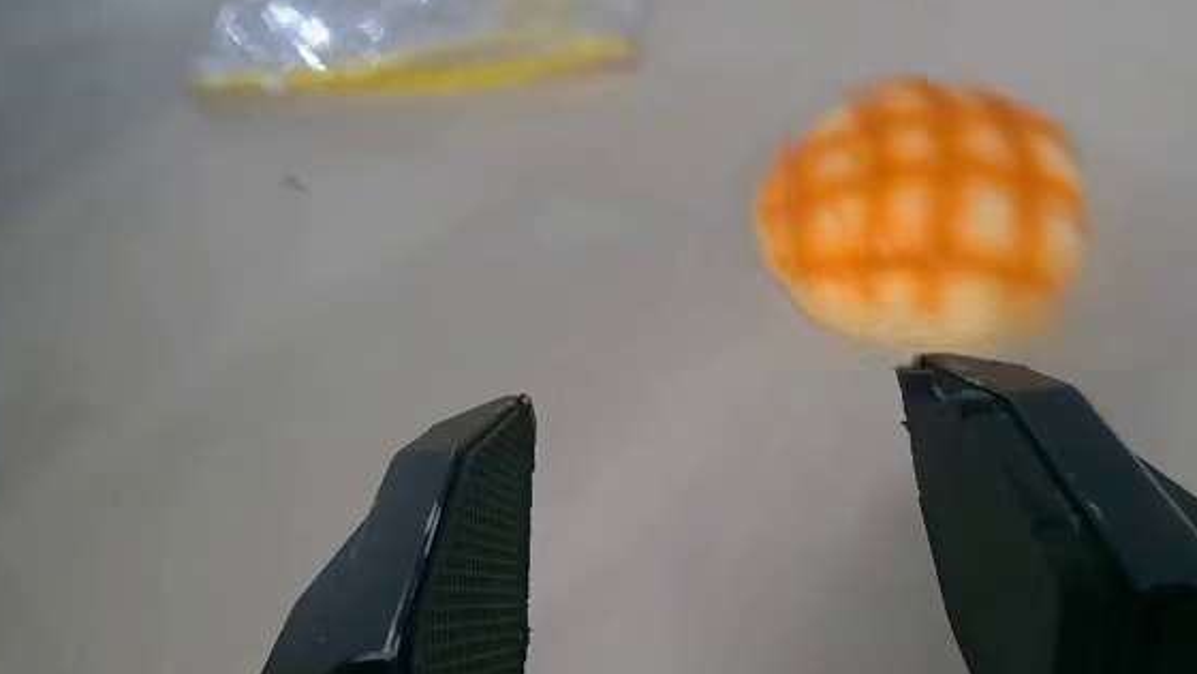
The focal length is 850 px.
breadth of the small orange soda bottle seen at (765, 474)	Not in the image.
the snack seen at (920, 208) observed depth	23 cm.
